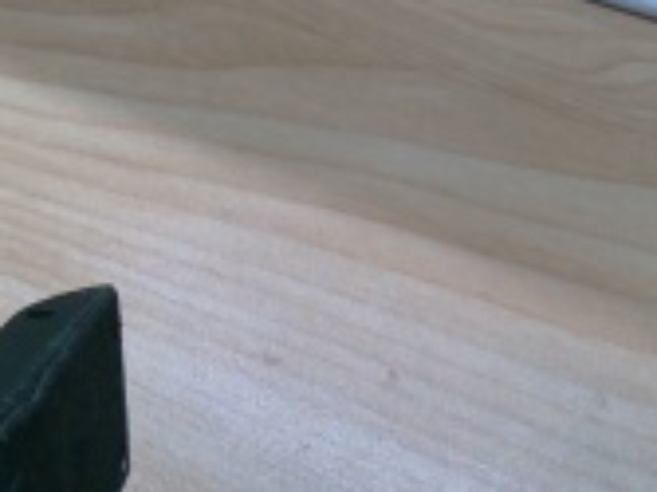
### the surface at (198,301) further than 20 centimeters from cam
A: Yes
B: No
B

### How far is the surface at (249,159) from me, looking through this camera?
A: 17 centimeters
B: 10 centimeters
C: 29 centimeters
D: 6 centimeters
A

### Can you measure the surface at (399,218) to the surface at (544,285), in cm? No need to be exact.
3 centimeters

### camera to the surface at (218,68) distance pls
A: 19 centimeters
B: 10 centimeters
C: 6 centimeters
A

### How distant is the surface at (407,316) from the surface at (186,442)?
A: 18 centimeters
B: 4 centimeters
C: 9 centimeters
B

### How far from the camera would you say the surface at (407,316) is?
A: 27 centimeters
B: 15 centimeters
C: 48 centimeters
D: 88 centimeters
B

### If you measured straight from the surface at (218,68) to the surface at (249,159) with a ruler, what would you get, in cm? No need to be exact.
3 centimeters

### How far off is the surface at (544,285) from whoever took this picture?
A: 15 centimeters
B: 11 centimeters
A

